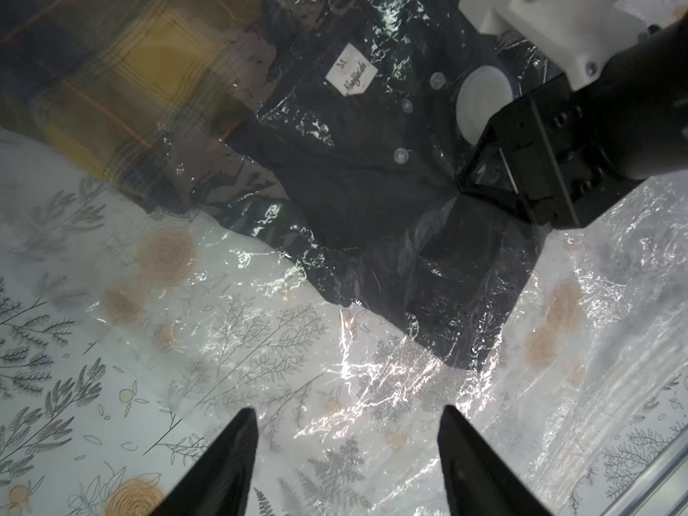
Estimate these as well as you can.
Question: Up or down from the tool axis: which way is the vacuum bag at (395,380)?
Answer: down

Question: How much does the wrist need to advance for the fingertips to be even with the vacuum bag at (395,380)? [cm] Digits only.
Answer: 10.1

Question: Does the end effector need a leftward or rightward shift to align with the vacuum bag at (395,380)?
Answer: right

